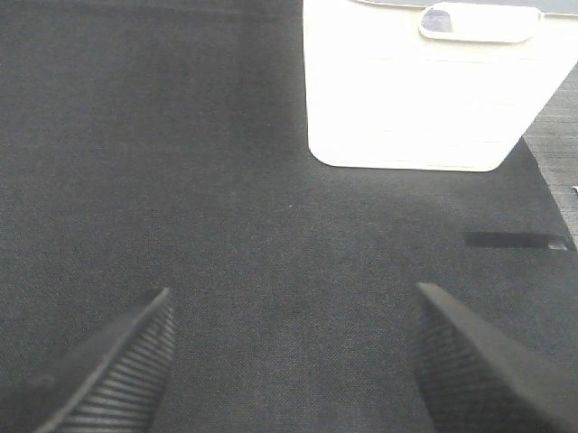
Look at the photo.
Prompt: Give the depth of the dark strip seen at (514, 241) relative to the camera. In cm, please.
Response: about 43.6 centimetres

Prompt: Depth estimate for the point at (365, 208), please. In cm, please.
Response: about 45.1 centimetres

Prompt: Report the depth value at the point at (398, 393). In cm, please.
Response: about 34.2 centimetres

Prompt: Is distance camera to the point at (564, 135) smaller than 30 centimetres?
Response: no

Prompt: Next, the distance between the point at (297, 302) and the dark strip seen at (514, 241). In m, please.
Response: about 0.220 metres

